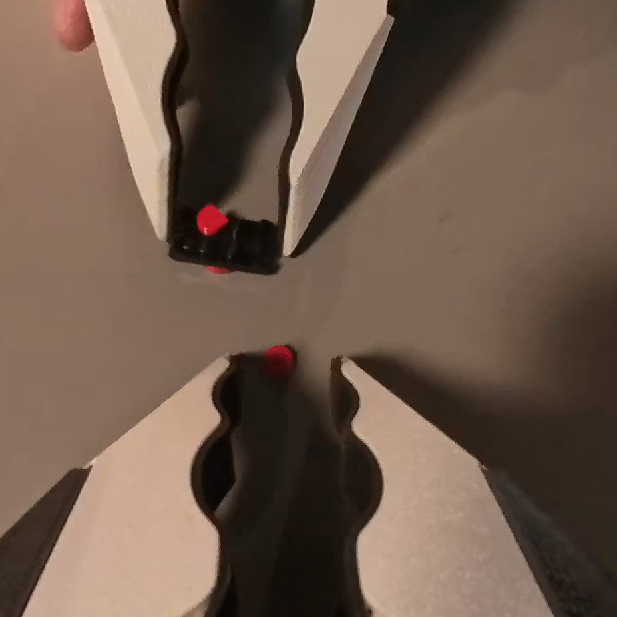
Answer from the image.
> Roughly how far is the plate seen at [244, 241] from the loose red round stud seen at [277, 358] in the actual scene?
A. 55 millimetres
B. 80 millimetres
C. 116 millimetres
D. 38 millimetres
D
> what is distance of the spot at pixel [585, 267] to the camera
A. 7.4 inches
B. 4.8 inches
A
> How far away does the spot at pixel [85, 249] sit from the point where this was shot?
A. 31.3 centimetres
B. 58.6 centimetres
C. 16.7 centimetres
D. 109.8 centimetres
C
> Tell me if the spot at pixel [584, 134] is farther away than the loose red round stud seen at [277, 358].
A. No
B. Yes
B
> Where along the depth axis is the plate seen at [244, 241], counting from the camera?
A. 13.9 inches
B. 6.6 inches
B
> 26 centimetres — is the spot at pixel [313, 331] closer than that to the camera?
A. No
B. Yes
B
